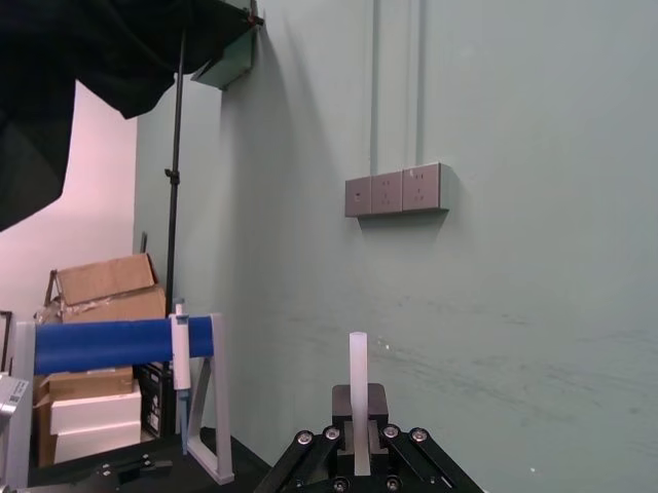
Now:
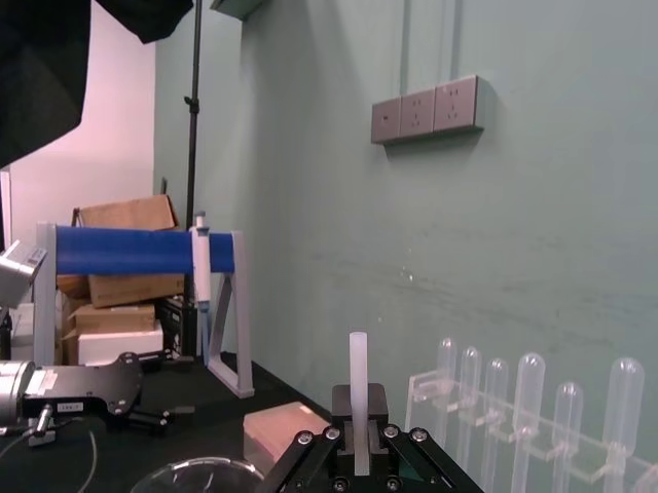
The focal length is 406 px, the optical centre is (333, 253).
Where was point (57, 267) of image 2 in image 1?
[35, 368]
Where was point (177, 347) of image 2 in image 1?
[156, 409]
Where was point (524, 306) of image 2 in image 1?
[494, 380]
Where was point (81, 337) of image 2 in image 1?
[55, 404]
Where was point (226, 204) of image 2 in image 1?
[206, 264]
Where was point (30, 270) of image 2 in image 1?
[12, 408]
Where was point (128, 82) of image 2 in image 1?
[109, 140]
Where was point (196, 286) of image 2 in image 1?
[176, 373]
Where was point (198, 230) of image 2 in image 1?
[178, 318]
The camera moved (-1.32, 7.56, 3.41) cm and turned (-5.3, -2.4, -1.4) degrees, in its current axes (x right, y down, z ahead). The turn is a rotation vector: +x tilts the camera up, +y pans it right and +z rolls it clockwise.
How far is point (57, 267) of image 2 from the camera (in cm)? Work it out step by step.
Match in image 1: (35, 368)
Lens distortion: small
With the camera's turn undone = (35, 368) rotated by (5.3, 2.4, 1.4) degrees = (64, 319)
Disparity in y = 319 − 267 = 52 px
Pixels from centre = 319 − 253 = 66 px
Depth = (focal length × move down − pixels from centre × move ahead) ÷ disparity = (406 × 7.56 − 66 × 3.41) ÷ 52 = (3069.36 − 225.06) ÷ 52 = 2844.3 ÷ 52 = 54.7 cm
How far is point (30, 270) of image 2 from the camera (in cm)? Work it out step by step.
Match in image 1: (12, 408)
Lens distortion: small
With the camera's turn undone = (12, 408) rotated by (5.3, 2.4, 1.4) degrees = (44, 355)
Disparity in y = 355 − 270 = 85 px
Pixels from centre = 355 − 253 = 102 px
Depth = (focal length × move down − pixels from centre × move ahead) ÷ disparity = (406 × 7.56 − 102 × 3.41) ÷ 85 = (3069.36 − 347.82) ÷ 85 = 2721.54 ÷ 85 = 32.0 cm
